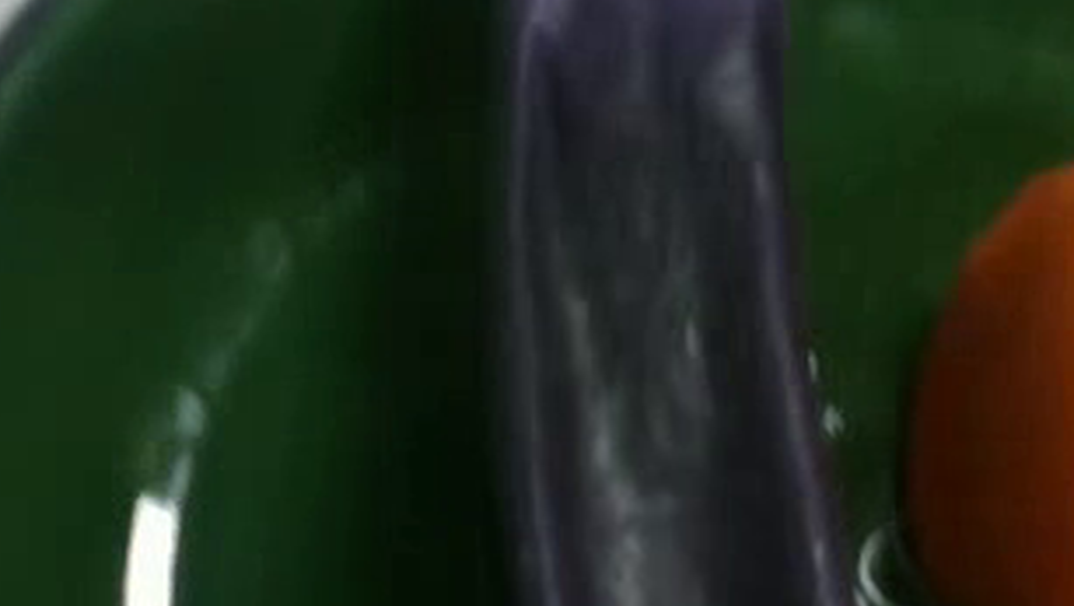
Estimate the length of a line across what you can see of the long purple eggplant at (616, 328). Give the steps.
Physical span: about 2.4 cm
Opposite edges: (502, 340), (794, 310)
Span in pixels = sqrt((794 - 502)^2 + (340 - 310)^2) = 294 px
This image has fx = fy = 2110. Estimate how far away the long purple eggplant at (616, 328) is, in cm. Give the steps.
Depth = focal length * physical span / span in pixels = 2110 * 2.4 / 294 = 17.2 cm
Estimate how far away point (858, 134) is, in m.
0.253
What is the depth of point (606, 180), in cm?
18.1
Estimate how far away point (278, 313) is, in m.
0.246
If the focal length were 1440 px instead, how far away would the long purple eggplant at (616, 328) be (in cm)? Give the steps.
Depth = focal length * physical span / span in pixels = 1440 * 2.4 / 294 = 11.8 cm
